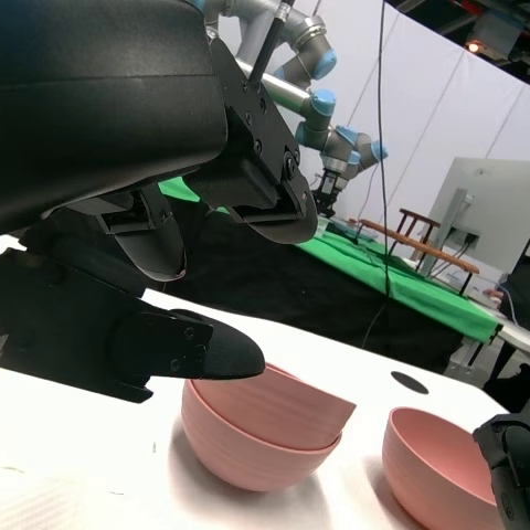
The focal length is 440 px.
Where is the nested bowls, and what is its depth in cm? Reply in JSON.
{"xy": [263, 431], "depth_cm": 26.4}
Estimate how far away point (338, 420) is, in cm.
27.5
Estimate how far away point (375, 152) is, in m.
1.566
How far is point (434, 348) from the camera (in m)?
1.077
